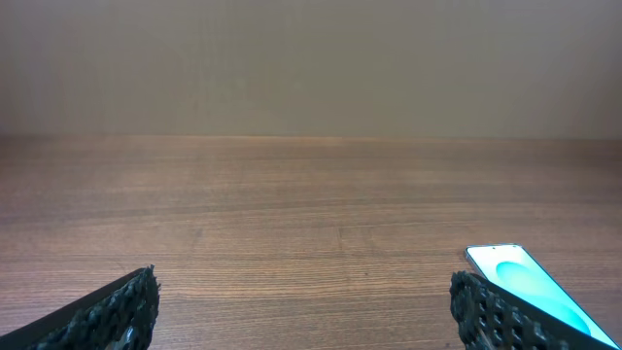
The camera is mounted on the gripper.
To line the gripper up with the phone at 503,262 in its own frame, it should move 20.9 cm right and 16.2 cm down.
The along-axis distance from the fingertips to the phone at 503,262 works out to 19.3 cm.
